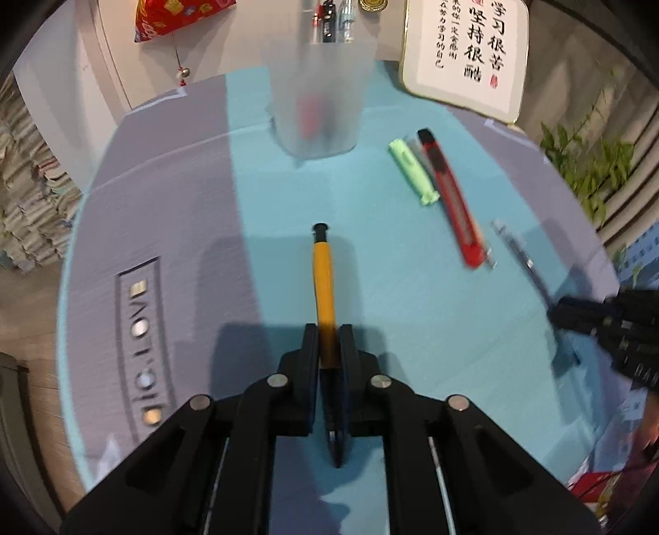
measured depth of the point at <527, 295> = 14.5 cm.
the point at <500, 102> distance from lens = 23.7 cm.
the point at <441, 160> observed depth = 17.0 cm.
